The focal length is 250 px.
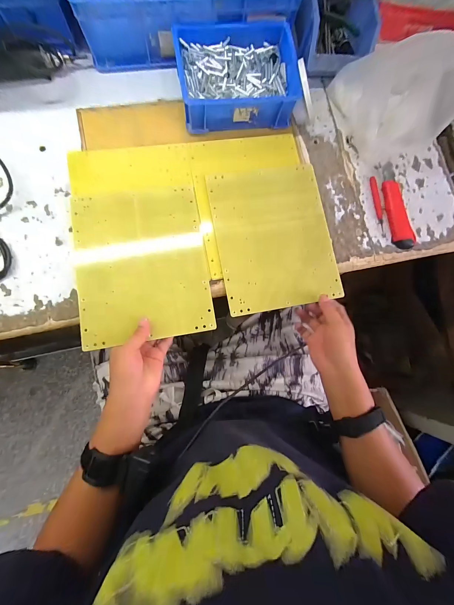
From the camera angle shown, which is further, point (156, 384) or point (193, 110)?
point (193, 110)

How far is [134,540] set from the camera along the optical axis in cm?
23.7

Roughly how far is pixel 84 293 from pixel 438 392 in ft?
3.45

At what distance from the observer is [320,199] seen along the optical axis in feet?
1.46

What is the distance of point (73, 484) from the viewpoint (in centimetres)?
31.5

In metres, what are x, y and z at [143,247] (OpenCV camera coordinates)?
(-0.132, -0.087, 0.396)

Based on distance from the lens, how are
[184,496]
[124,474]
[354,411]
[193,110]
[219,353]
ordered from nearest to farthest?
1. [184,496]
2. [124,474]
3. [354,411]
4. [193,110]
5. [219,353]

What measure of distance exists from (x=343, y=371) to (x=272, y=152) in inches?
15.23

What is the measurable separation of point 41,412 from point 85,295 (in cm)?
95.5

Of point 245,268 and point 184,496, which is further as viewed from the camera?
point 245,268

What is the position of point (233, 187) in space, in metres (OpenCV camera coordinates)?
(0.011, -0.195, 0.427)

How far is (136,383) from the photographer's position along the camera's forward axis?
13.20 inches

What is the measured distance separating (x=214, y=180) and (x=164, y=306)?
0.753 feet

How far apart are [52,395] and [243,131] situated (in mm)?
1152

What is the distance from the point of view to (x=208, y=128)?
44.0 centimetres

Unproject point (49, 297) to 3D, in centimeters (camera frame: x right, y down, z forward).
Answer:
(-26.7, -0.7, 37.8)

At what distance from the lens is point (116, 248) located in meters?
0.39

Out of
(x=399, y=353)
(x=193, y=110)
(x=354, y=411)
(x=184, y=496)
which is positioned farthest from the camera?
(x=399, y=353)

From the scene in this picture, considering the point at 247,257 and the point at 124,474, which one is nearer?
the point at 124,474

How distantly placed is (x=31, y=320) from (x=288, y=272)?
40.2 cm

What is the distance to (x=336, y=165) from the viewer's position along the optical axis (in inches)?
18.23

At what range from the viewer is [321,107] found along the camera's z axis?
0.47 m

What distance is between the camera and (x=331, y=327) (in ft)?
1.26
